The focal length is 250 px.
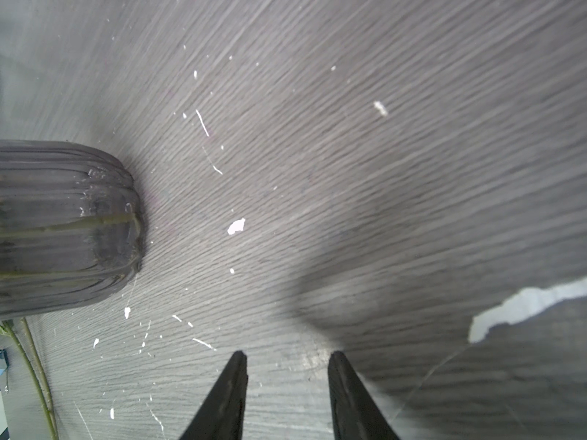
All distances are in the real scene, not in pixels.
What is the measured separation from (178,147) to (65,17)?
189 millimetres

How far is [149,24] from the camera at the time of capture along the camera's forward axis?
5.94 inches

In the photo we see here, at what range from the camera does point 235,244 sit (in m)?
0.127

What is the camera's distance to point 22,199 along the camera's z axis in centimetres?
13.0

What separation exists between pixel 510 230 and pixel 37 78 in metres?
0.403

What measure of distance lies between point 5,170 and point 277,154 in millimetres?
146

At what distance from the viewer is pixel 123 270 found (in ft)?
0.537

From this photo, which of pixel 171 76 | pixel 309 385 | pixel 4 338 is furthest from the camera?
pixel 4 338

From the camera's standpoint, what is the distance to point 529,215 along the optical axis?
69mm

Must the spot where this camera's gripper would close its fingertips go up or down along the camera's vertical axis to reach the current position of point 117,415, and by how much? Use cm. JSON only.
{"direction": "down", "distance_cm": 11.1}

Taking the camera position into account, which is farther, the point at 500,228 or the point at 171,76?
the point at 171,76

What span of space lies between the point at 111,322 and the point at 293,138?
217 mm

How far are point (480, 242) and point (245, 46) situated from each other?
4.76 inches

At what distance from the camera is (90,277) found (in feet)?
0.494

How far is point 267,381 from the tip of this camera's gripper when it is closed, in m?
0.039

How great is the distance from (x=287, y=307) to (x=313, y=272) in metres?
0.022

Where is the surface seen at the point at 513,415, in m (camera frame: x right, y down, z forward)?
(0.066, 0.055, 0.073)

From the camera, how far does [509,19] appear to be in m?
0.068

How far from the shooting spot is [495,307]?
0.243 ft

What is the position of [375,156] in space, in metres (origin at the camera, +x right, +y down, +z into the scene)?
(0.029, -0.021, 0.089)

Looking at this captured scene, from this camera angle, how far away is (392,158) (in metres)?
0.086

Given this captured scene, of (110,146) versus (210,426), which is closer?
(210,426)

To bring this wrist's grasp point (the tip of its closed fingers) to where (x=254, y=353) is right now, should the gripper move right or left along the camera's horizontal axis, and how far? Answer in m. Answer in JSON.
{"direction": "left", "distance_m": 0.018}

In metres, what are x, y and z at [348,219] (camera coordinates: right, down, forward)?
(0.021, 0.000, 0.095)

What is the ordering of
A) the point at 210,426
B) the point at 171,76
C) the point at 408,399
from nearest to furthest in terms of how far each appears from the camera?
the point at 210,426
the point at 408,399
the point at 171,76

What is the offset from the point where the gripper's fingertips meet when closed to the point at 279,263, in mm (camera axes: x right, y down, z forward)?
(-5, -32, 19)

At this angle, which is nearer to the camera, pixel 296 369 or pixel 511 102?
pixel 511 102
